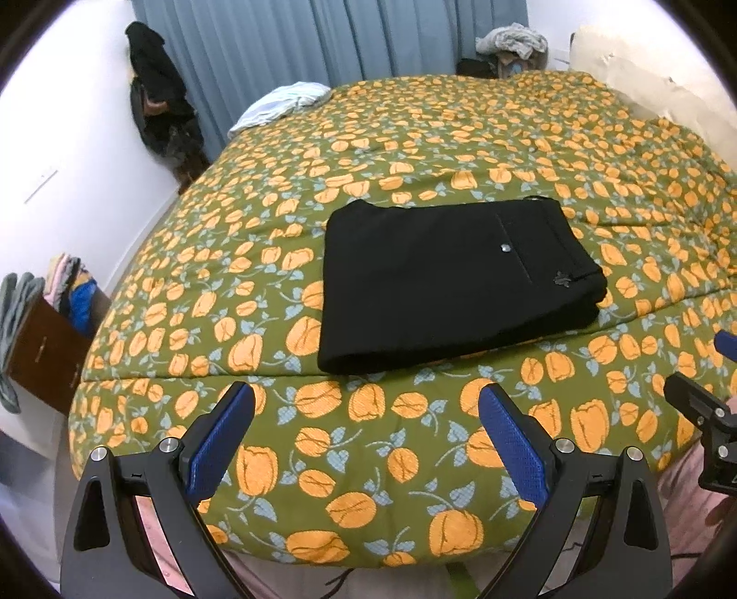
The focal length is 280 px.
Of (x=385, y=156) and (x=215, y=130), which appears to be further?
(x=215, y=130)

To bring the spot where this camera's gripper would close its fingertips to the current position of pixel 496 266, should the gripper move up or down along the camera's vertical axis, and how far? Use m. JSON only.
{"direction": "up", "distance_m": 0.074}

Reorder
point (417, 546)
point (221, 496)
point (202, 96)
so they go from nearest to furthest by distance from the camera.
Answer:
point (417, 546)
point (221, 496)
point (202, 96)

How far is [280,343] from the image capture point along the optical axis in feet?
0.969

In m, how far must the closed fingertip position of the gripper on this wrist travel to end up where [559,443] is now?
0.090

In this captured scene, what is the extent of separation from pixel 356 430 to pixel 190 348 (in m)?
0.242

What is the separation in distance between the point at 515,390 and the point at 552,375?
0.145ft

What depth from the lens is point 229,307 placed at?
1.146 feet

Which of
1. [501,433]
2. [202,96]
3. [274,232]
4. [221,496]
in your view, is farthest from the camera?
[202,96]

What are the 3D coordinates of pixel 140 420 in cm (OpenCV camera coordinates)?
(-27.5, 14.2, 24.4)

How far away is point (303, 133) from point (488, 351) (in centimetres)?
85.4

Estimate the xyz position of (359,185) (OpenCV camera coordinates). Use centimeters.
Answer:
(-1.0, -20.4, 45.9)

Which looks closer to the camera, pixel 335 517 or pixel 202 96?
pixel 335 517

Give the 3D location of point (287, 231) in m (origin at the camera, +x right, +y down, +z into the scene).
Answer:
(-0.124, -0.117, 0.434)

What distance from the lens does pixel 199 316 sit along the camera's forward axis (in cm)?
35.3

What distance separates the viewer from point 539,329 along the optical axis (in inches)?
9.37

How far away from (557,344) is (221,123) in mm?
2769

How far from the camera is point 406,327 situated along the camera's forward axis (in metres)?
0.248

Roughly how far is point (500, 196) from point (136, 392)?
616mm

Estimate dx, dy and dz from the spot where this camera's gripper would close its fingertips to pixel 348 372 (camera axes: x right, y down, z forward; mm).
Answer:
(-15, 26, 122)

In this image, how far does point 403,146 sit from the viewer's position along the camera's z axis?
58.1 centimetres

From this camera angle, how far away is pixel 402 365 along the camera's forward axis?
0.252 metres

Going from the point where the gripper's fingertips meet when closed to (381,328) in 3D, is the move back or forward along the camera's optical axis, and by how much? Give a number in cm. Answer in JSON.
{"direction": "forward", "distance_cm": 12.0}

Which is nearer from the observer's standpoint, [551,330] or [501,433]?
[501,433]

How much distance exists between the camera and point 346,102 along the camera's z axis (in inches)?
37.67

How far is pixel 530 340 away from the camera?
25.0cm

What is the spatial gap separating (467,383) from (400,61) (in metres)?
2.319
